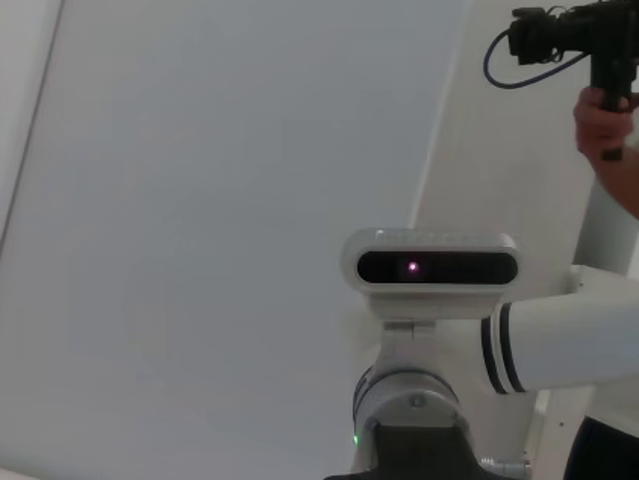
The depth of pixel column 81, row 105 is 0.892 m.
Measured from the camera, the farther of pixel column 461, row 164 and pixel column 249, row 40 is pixel column 461, row 164.
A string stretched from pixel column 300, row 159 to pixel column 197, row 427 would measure 0.285 m.
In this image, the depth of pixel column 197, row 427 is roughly 0.916 m.
